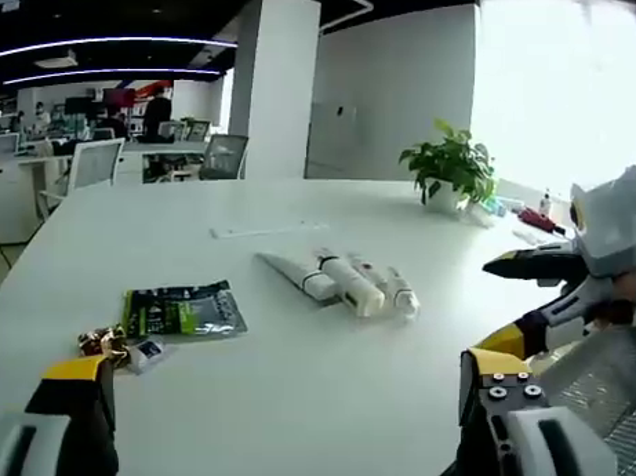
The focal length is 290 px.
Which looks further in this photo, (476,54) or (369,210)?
(476,54)

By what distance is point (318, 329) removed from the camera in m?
0.368

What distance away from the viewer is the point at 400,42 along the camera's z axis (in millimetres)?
2781

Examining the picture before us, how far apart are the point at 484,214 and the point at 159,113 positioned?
4.113m

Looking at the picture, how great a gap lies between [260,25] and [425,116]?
79.12 inches

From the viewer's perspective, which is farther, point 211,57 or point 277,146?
point 211,57

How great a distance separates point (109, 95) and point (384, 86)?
4.151m

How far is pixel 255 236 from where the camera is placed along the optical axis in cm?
62.8

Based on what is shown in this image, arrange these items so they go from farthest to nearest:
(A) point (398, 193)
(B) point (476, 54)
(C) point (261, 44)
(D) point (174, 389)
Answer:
(C) point (261, 44) → (B) point (476, 54) → (A) point (398, 193) → (D) point (174, 389)

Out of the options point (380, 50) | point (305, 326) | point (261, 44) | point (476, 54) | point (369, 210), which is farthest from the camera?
point (380, 50)

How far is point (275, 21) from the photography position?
2.522 m

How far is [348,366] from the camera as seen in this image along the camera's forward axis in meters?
0.308

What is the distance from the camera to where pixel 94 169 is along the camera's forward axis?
1.358 metres

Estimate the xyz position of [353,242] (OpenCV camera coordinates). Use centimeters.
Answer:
(8.4, 1.0, 67.6)

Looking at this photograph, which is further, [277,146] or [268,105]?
[277,146]

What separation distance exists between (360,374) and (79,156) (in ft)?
5.704

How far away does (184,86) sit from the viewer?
4760mm

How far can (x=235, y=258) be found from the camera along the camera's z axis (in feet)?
1.702

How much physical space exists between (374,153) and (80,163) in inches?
119.55

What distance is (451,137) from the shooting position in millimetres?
1070

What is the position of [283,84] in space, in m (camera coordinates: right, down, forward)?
(-0.349, -1.667, 2.850)

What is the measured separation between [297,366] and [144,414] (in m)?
0.170

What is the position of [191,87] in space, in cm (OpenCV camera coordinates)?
(-248.3, -300.1, 484.9)
